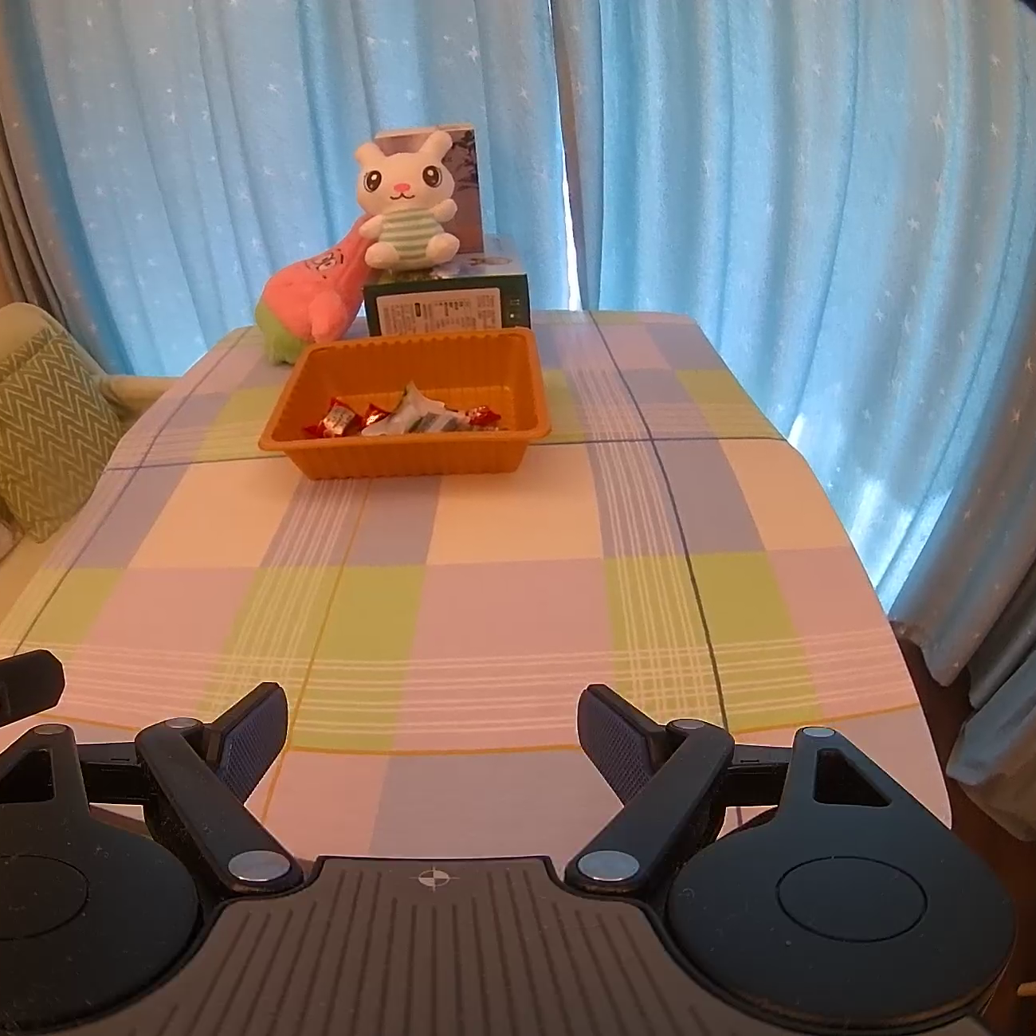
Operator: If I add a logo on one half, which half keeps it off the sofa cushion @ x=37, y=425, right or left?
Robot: right
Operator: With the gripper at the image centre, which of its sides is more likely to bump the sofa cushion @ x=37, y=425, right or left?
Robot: left
